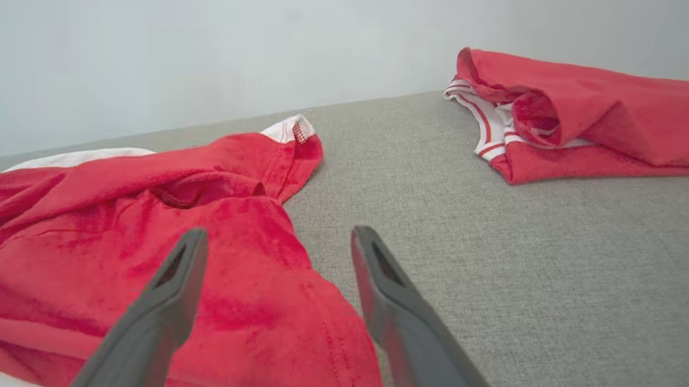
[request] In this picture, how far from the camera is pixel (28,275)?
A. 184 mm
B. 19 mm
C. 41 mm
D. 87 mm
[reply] A.
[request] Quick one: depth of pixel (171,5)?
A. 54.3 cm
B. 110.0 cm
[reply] A.
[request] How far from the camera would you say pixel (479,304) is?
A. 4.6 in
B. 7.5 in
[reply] B.
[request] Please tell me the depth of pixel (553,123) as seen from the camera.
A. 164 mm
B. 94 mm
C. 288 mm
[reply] C.
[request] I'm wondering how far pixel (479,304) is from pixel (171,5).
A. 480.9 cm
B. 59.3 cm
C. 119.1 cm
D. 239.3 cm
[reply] B.
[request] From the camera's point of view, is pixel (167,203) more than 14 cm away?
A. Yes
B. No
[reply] A.
